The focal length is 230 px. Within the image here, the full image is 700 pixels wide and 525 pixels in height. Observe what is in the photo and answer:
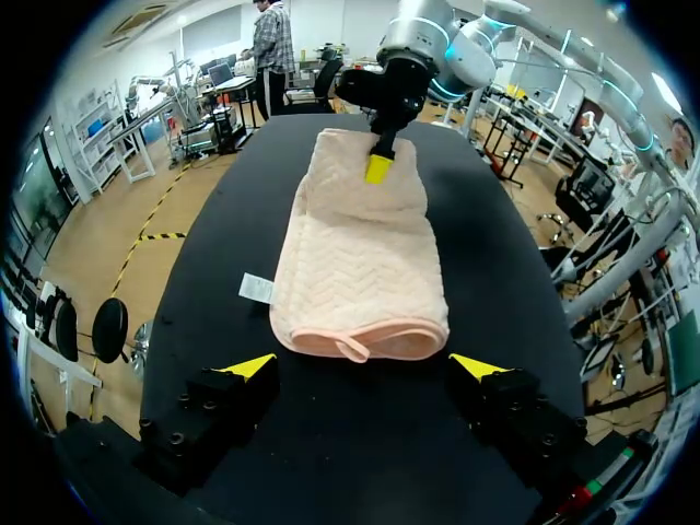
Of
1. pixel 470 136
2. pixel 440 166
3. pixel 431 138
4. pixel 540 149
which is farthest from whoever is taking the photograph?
pixel 540 149

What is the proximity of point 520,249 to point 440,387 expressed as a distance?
0.316m

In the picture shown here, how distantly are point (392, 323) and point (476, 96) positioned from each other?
8.373 feet

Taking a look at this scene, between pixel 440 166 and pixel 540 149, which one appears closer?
pixel 440 166

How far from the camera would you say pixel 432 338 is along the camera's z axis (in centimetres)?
21.5

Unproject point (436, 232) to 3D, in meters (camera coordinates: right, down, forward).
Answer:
(0.131, -0.063, 0.370)

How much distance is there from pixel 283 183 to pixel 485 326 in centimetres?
42.2

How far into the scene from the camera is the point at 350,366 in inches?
9.55

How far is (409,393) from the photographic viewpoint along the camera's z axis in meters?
0.230

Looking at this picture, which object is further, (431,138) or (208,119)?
(208,119)

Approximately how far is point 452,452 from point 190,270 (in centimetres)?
43.0

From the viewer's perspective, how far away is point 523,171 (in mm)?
2209

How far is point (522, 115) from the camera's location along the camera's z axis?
138.7 cm

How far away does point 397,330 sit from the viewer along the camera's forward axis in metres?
0.205

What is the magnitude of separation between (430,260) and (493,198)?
0.341m

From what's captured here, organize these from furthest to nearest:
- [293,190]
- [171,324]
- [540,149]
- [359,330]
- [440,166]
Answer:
[540,149], [440,166], [293,190], [171,324], [359,330]

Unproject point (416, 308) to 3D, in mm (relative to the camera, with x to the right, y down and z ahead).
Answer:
(55, 37, 217)

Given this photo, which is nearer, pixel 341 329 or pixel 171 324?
pixel 341 329

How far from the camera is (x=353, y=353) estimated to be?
0.204m

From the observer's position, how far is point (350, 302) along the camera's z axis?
0.212m

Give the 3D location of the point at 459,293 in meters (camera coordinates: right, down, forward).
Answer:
(0.144, 0.033, 0.308)

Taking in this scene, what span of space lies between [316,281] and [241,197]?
274 millimetres

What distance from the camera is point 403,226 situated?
0.312 metres
